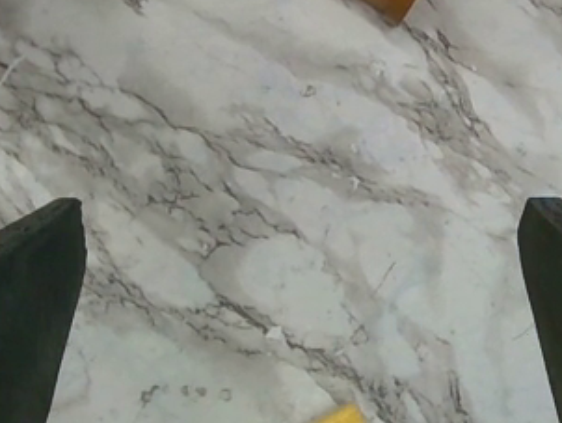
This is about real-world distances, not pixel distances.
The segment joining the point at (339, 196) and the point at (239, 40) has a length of 10.6 cm.
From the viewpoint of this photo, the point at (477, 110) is 42.4 cm away.
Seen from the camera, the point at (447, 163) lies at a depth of 41.4 cm.
